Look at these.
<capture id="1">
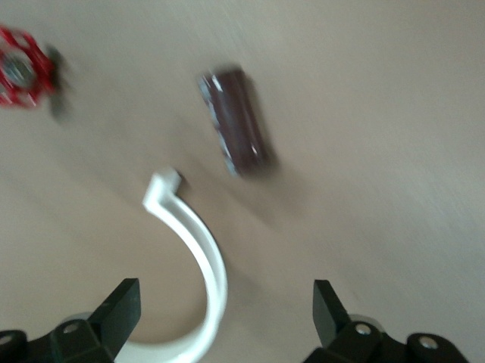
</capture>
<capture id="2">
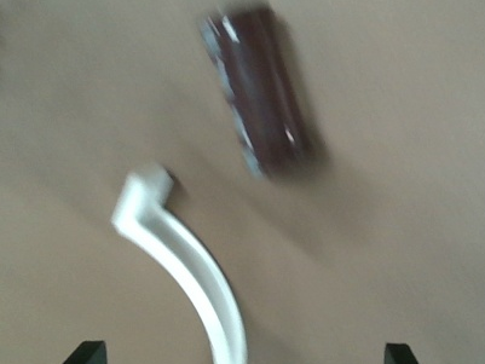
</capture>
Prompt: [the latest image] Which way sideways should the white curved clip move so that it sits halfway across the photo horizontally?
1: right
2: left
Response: 1: right

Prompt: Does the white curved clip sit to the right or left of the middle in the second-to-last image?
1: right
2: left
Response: 2: left

